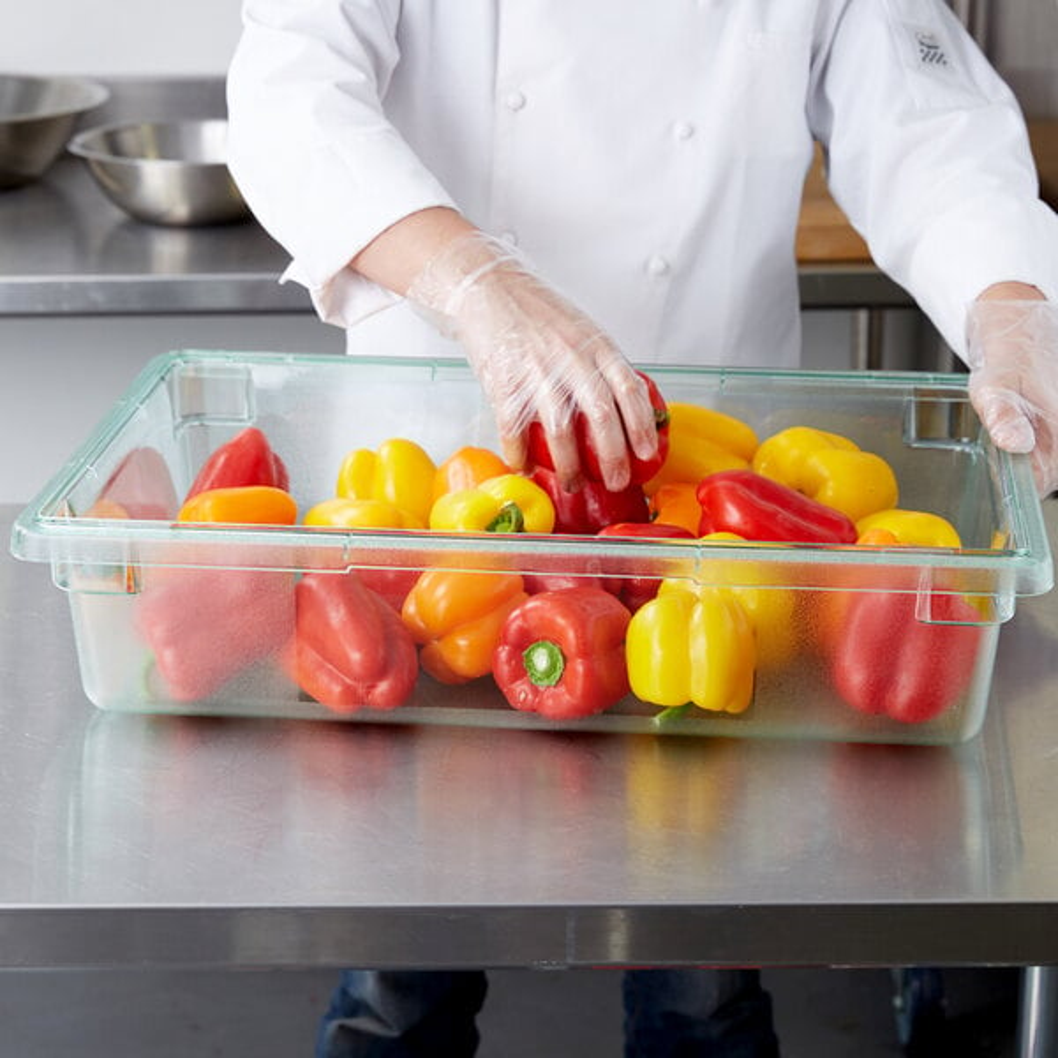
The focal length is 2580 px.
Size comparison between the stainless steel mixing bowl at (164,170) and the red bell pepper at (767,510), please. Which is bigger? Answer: The stainless steel mixing bowl.
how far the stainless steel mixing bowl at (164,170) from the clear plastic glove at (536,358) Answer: About 4.2 ft.
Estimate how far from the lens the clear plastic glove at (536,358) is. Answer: About 5.4 ft.
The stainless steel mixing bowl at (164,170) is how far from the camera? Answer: About 9.3 ft.
